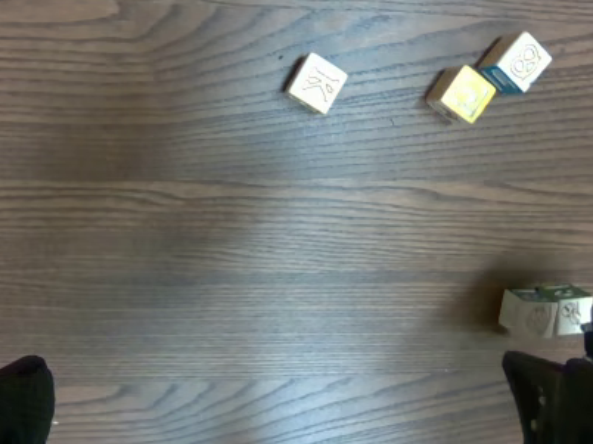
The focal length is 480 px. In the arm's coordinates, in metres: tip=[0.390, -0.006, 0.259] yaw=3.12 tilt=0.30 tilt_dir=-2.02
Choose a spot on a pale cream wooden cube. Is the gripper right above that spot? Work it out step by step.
Pale cream wooden cube: at (316, 86)
Where the gripper would land: (249, 194)
Error right in the picture ~ 0.042 m
Error up in the picture ~ 0.076 m
Picture right, in the arm's axes = (cos(yaw), sin(yaw)) = (cos(3.12), sin(3.12)) = (-1.000, 0.022)
Picture up, in the arm's axes = (-sin(yaw), cos(yaw)) = (-0.022, -1.000)
Move = error right * picture right + error up * picture up = 0.042 * (-1.000, 0.022) + 0.076 * (-0.022, -1.000) = (-0.044, -0.075) m
Target = tip + move = (0.390, -0.006) + (-0.044, -0.075) = (0.346, -0.081) m
Distance to move = sqrt((-0.044)**2 + (-0.075)**2) = 0.087 m
Lined up (within 0.02 m)? 0.087 >= 0.02, so no
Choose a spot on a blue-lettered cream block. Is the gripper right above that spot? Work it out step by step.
Blue-lettered cream block: at (517, 61)
Where the gripper would land: (249, 194)
Error right in the picture ~ 0.181 m
Error up in the picture ~ 0.096 m
Picture right, in the arm's axes = (cos(yaw), sin(yaw)) = (cos(3.12), sin(3.12)) = (-1.000, 0.022)
Picture up, in the arm's axes = (-sin(yaw), cos(yaw)) = (-0.022, -1.000)
Move = error right * picture right + error up * picture up = 0.181 * (-1.000, 0.022) + 0.096 * (-0.022, -1.000) = (-0.183, -0.092) m
Target = tip + move = (0.390, -0.006) + (-0.183, -0.092) = (0.207, -0.098) m
Distance to move = sqrt((-0.183)**2 + (-0.092)**2) = 0.205 m
Lined up (within 0.02 m)? 0.205 >= 0.02, so no
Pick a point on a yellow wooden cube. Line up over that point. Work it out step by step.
Yellow wooden cube: at (460, 95)
Where the gripper would land: (249, 194)
Error right in the picture ~ 0.143 m
Error up in the picture ~ 0.072 m
Picture right, in the arm's axes = (cos(yaw), sin(yaw)) = (cos(3.12), sin(3.12)) = (-1.000, 0.022)
Picture up, in the arm's axes = (-sin(yaw), cos(yaw)) = (-0.022, -1.000)
Move = error right * picture right + error up * picture up = 0.143 * (-1.000, 0.022) + 0.072 * (-0.022, -1.000) = (-0.145, -0.069) m
Target = tip + move = (0.390, -0.006) + (-0.145, -0.069) = (0.245, -0.075) m
Distance to move = sqrt((-0.145)**2 + (-0.069)**2) = 0.161 m
Lined up before the move (within 0.02 m)? 0.161 >= 0.02, so no
